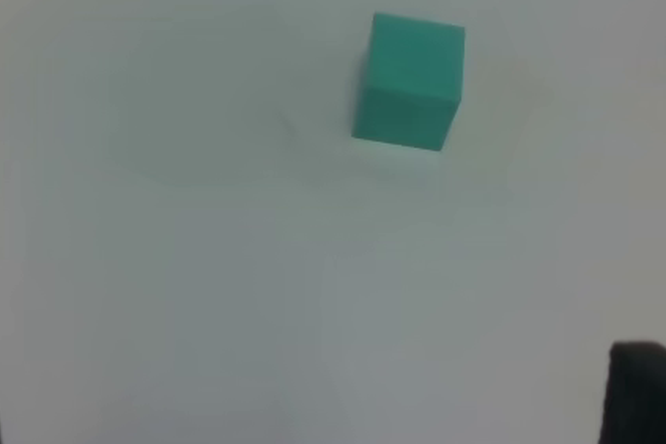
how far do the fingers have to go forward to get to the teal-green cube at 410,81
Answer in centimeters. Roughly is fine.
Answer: 26
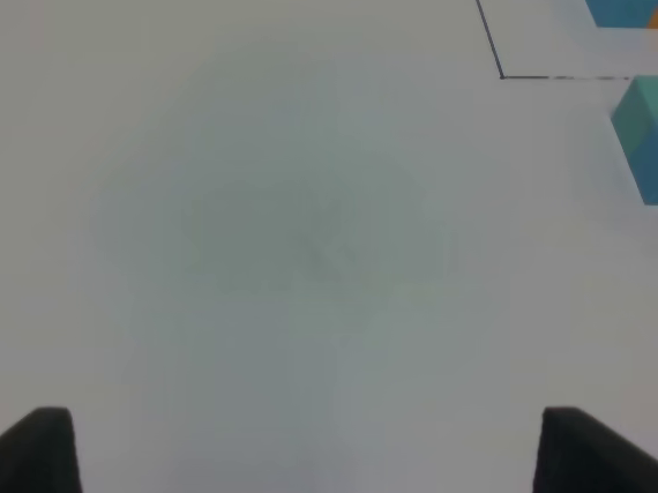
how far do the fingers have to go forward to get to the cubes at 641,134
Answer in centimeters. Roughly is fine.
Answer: 37
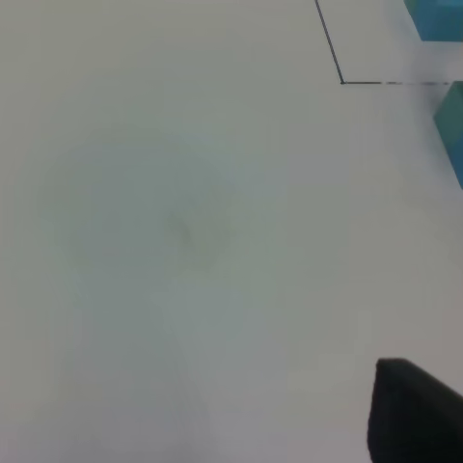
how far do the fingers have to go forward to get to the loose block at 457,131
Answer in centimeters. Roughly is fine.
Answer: 37
